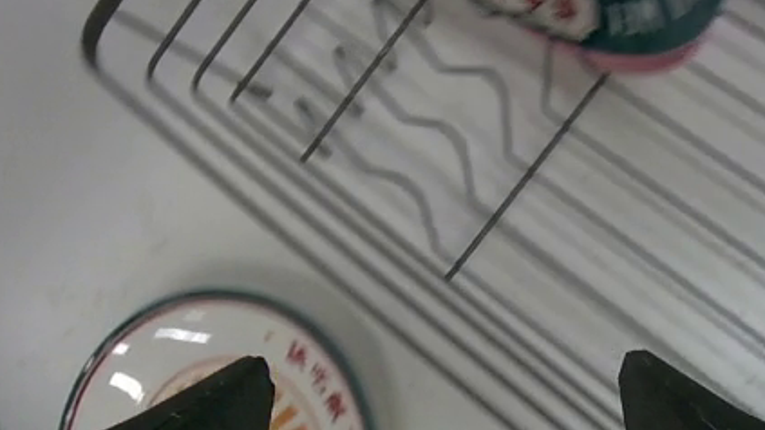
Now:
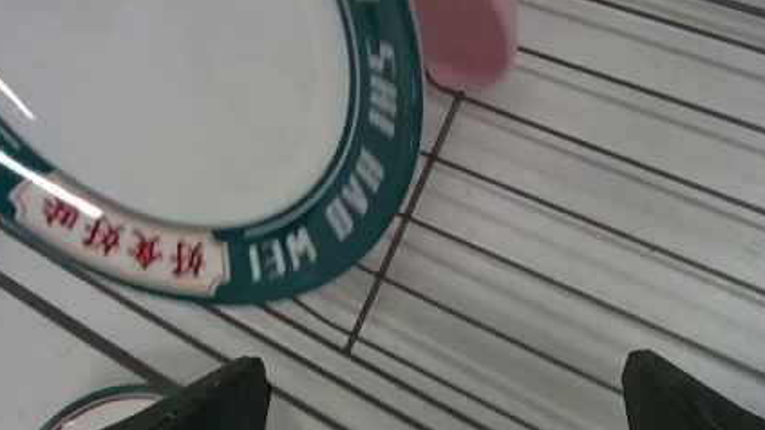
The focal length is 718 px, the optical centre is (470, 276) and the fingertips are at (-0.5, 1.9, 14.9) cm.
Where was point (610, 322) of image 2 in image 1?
[685, 303]
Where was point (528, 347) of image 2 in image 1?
[610, 312]
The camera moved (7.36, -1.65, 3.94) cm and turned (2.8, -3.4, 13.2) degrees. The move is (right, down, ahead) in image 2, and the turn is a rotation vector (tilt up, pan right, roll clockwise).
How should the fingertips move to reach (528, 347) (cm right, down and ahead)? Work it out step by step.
Match in image 1: (610, 312)
Lens distortion: small
With the camera's turn undone = (610, 312) rotated by (-2.8, 3.4, -13.2) degrees = (664, 309)
Disparity in x = 664 - 528 = 136 px
Pixels from centre = 664 - 470 = 194 px
Depth = (focal length * move right - pixels from centre * move ahead) / disparity = (718 * 7.36 - 194 * 3.94) / 136 = (5284.48 - 764.36) / 136 = 4520.12 / 136 = 33.2 cm
Right of the camera = (x - centre x) * depth / focal length = (528 - 470) * 33.2 / 718 = 2.7 cm
Down from the camera = (y - centre y) * depth / focal length = (347 - 276) * 33.2 / 718 = 3.3 cm
From the fingertips = (right, down, depth) - fingertips = (2.7, 3.3, 33.2) - (-0.5, 1.9, 14.9) = (3.2, 1.4, 18.3) cm
Is that point where the fingertips would close? no
